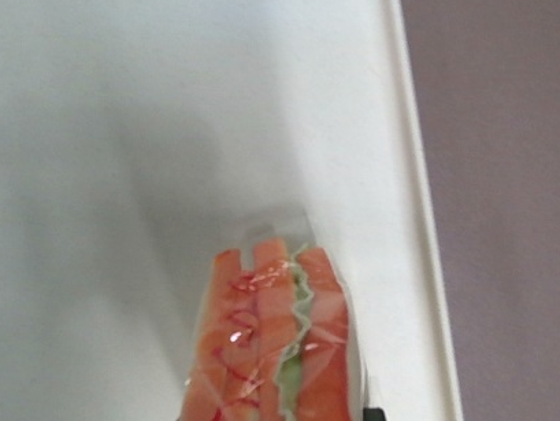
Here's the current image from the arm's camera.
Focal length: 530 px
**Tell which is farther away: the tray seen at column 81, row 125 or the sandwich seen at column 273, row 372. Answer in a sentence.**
In this photo, of the tray seen at column 81, row 125 and the sandwich seen at column 273, row 372, the more distant one is the tray.

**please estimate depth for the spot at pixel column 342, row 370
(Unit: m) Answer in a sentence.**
Measured from the camera, the spot at pixel column 342, row 370 is 0.142 metres away.

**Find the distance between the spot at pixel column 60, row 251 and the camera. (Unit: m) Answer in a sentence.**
Looking through the camera, the spot at pixel column 60, row 251 is about 0.220 metres away.

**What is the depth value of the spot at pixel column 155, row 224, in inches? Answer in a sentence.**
The spot at pixel column 155, row 224 lies at roughly 8.6 inches from the camera.

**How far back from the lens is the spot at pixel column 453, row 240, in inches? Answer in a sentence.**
The spot at pixel column 453, row 240 is at a depth of 8.6 inches.

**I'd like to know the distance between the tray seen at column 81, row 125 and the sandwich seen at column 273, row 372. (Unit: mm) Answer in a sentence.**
Measured in 3D, the distance from the tray seen at column 81, row 125 to the sandwich seen at column 273, row 372 is 134 millimetres.

